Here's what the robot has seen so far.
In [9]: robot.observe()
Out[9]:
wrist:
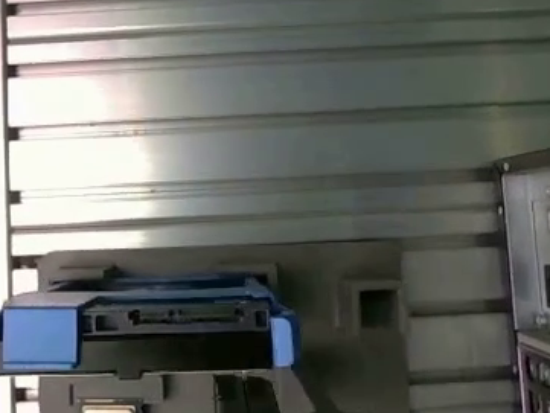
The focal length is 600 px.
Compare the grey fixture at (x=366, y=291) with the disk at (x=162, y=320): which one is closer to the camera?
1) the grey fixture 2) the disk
2) the disk
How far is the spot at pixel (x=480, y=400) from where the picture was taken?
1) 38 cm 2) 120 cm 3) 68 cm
1) 38 cm
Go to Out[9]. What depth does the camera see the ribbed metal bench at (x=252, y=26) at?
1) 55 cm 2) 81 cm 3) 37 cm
3) 37 cm
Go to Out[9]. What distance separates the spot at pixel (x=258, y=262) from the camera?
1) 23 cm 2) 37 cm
2) 37 cm
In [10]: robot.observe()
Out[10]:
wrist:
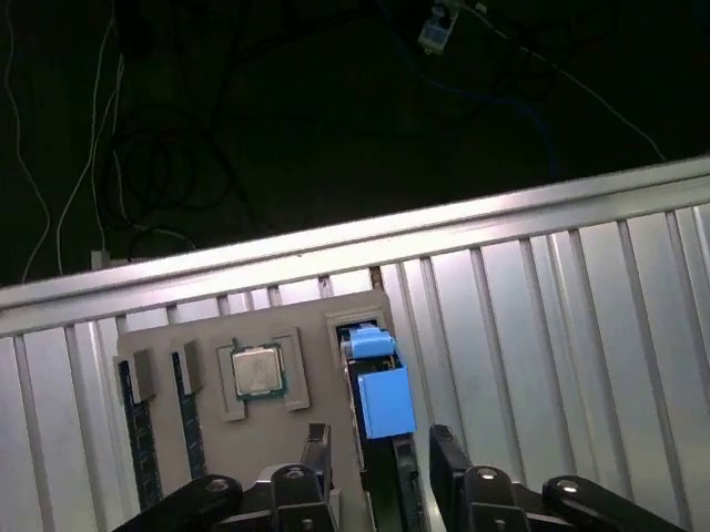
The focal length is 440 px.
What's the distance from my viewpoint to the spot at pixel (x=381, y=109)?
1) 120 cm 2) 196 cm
1) 120 cm
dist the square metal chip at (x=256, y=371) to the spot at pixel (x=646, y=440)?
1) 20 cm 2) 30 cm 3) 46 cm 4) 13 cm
2) 30 cm
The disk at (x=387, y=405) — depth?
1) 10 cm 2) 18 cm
2) 18 cm
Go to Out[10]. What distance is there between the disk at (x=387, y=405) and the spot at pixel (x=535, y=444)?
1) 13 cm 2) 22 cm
2) 22 cm
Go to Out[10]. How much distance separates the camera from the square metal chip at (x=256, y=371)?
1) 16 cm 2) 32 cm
2) 32 cm
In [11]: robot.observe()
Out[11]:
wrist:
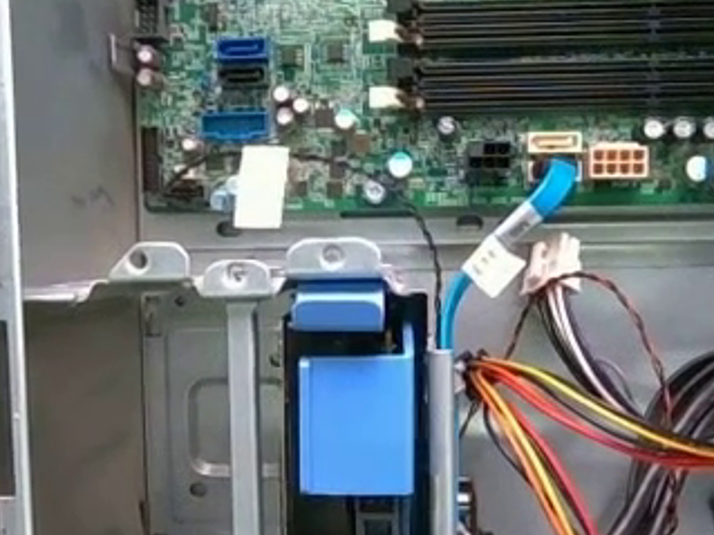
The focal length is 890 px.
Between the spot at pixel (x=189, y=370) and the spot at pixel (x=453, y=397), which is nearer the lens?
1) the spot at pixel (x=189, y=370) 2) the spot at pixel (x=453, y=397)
2) the spot at pixel (x=453, y=397)
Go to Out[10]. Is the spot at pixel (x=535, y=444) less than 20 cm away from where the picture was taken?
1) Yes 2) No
2) No
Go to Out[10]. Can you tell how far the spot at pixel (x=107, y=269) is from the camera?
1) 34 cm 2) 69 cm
1) 34 cm
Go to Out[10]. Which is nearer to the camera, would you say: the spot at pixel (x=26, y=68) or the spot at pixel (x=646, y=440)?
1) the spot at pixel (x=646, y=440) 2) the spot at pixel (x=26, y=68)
1) the spot at pixel (x=646, y=440)
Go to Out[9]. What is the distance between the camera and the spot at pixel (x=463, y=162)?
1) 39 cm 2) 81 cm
1) 39 cm
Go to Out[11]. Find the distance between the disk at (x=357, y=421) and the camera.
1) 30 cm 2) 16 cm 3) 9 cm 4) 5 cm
2) 16 cm
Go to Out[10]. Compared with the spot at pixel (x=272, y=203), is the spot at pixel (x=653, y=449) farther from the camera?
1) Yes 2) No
2) No
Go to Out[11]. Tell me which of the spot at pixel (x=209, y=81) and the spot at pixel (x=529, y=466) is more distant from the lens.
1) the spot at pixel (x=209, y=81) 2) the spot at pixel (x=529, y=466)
1) the spot at pixel (x=209, y=81)
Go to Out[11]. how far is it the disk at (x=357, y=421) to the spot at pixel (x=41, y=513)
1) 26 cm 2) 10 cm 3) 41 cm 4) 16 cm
2) 10 cm
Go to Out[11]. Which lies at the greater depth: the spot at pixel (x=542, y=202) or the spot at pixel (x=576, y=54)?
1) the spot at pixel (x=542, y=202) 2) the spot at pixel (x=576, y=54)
2) the spot at pixel (x=576, y=54)
